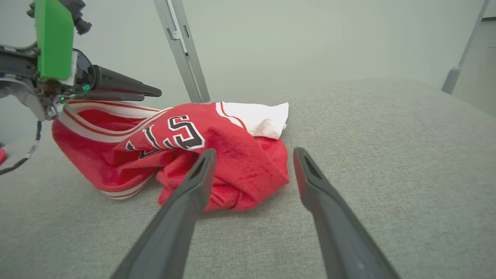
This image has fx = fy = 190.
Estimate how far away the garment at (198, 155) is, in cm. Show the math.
Actual size ≈ 24.5 cm
Edges: (65, 154), (287, 157)
Apparent size = √((287 - 65)² + (157 - 154)²) = 222 px
Distance from the camera = focal length × actual size / apparent size = 190 × 24.5 / 222 = 21.0 cm
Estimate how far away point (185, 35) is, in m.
0.610
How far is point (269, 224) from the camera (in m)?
0.177
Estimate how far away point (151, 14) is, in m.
0.571
